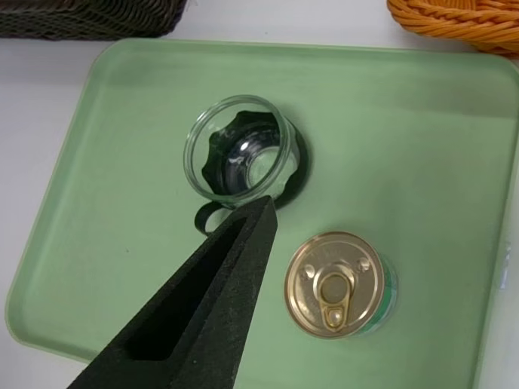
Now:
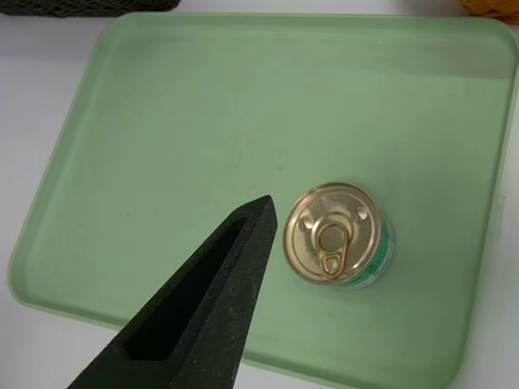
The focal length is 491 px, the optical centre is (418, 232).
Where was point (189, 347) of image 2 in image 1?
on the gripper
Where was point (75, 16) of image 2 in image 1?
[68, 40]
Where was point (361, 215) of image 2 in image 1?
[364, 266]
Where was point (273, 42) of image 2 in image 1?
[272, 73]
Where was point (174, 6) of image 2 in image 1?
[170, 31]
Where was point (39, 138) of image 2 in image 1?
[35, 168]
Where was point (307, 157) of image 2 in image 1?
[308, 196]
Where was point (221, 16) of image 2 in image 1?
[218, 45]
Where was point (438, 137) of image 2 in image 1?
[442, 179]
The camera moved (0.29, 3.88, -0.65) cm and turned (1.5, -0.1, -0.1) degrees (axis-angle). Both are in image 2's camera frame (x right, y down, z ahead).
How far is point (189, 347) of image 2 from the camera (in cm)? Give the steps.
Match in image 1: it moves with the camera, so can't triangulate
Depth by eye ~ 7.5 cm
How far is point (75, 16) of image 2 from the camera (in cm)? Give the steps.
Match in image 1: (68, 40)
Lens distortion: small
Without the rotation = (68, 40) rotated by (-1.5, 0.1, 0.1) degrees = (73, 54)
Parallax in y = 54 - 16 = 38 px
Pixels from centre = 54 - 232 = -178 px
Depth = (focal length * move down - pixels from centre * move ahead) / parallax = (491 * 3.88 - (-178) * (-0.65)) / 38 = (1905.08 - 115.7) / 38 = 1789.38 / 38 = 47.1 cm
